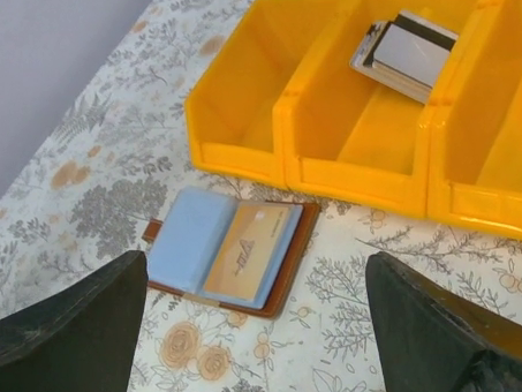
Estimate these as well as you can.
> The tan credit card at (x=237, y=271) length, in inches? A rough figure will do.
3 in
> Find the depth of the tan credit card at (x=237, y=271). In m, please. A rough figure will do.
0.41 m
